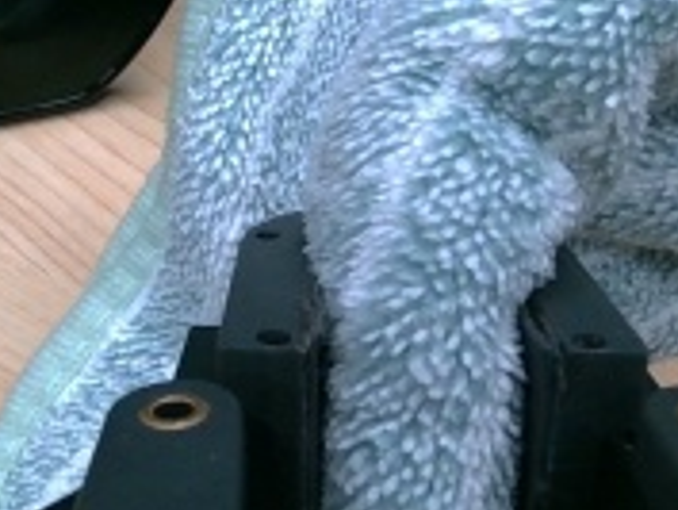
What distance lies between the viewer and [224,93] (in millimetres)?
94

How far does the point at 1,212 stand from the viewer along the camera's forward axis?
20.6 centimetres

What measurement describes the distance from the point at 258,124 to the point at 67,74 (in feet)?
0.478

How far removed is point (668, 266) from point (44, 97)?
0.178 meters

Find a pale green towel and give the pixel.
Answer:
[587, 86]

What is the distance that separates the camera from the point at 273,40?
0.092 meters

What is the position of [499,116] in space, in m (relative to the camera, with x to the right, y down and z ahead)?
(0.014, -0.012, 0.075)

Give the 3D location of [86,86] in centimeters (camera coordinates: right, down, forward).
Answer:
(-6.9, -4.6, 22.6)

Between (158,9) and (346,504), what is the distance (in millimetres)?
172

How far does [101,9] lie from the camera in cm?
21.1

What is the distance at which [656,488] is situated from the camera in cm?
6.7

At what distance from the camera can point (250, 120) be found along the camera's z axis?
9.4 cm

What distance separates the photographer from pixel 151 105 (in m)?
0.233

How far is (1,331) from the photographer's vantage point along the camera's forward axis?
0.184 m
